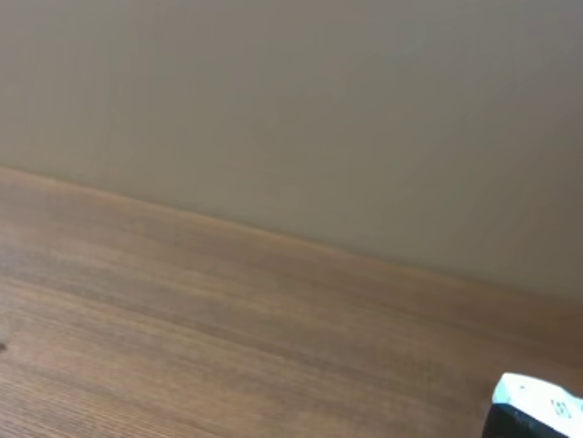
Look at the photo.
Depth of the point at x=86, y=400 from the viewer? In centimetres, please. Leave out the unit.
33.3
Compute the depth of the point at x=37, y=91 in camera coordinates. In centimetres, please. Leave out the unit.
62.5
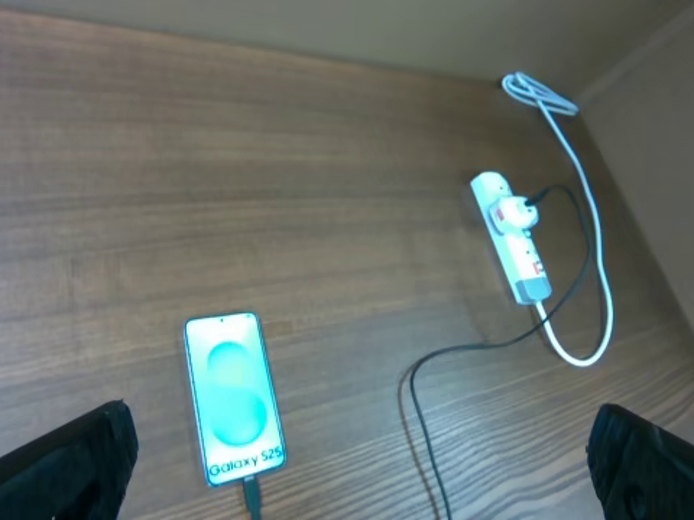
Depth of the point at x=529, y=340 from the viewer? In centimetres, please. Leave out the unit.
63.0
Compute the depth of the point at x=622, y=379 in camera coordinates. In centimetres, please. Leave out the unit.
68.7
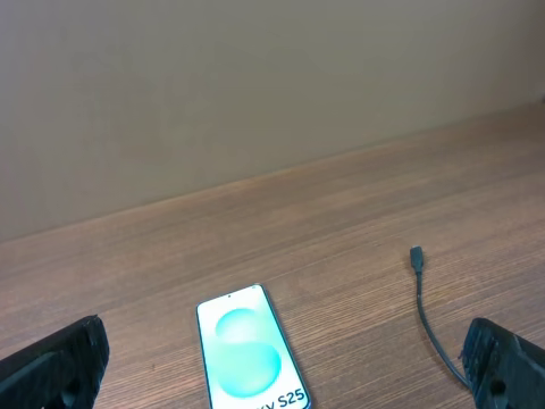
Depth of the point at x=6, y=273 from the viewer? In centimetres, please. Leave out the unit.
49.3
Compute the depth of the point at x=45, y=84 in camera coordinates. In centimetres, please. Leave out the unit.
50.8
